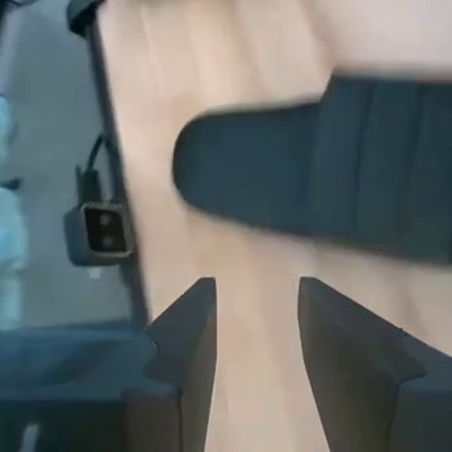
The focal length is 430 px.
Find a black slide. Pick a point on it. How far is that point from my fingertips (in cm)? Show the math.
Where the fingertips would meet: pixel (263, 291), depth ~ 10.9 cm
Black slide: pixel (434, 171), depth ~ 19.5 cm
Ahead = object depth - fingertip depth = 19.5 - 10.9 = 8.6 cm
Right of the fingertips ~ 8.7 cm
Down from the fingertips ~ -4.0 cm
Total distance = sqrt(ahead**2 + right**2 + down**2) = sqrt(8.6**2 + 8.7**2 + (-4.0)**2) = 12.9 cm
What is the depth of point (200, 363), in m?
0.07
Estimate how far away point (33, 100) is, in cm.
220.2
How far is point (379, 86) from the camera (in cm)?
20.7
